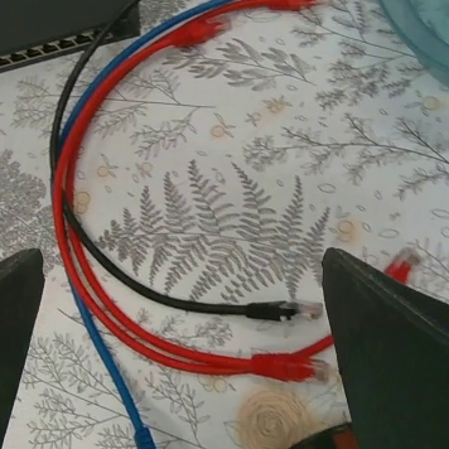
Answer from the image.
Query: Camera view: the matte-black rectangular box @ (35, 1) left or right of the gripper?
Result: Left
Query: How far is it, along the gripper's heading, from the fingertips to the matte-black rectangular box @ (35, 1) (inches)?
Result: 11.2 in
